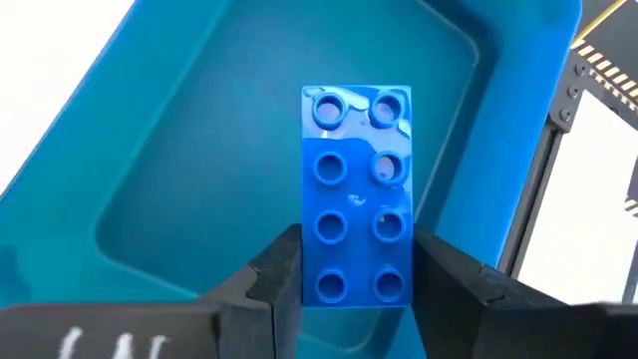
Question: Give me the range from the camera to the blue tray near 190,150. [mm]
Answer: 164 millimeters

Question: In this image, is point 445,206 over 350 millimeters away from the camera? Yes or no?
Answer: no

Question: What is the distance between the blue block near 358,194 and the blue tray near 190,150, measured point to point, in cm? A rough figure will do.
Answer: 11 centimeters

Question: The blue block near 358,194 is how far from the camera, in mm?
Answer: 90 millimeters

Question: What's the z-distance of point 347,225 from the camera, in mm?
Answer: 89 millimeters

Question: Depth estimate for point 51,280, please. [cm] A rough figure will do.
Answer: 12 centimeters

